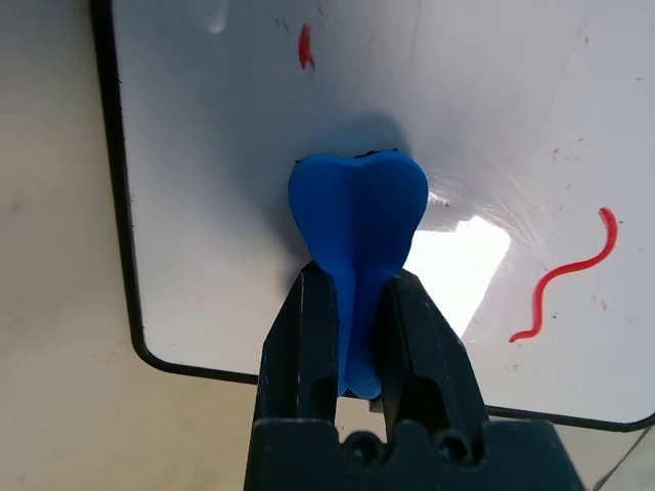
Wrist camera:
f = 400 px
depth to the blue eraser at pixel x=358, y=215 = 10.4 centimeters
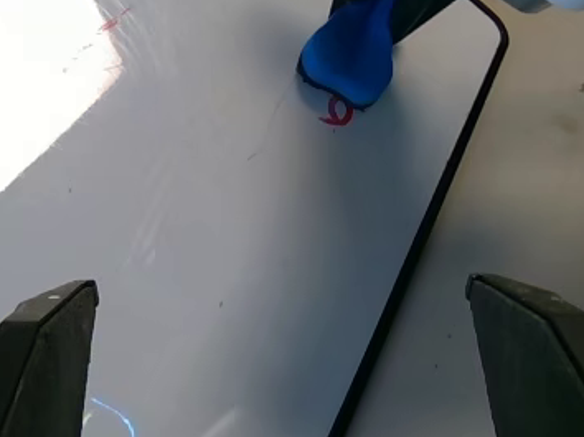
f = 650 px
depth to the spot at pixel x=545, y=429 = 9.3 centimeters
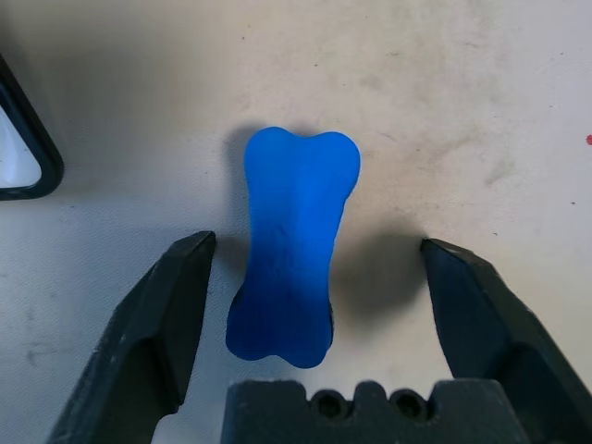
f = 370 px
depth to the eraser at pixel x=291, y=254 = 11.3 centimeters
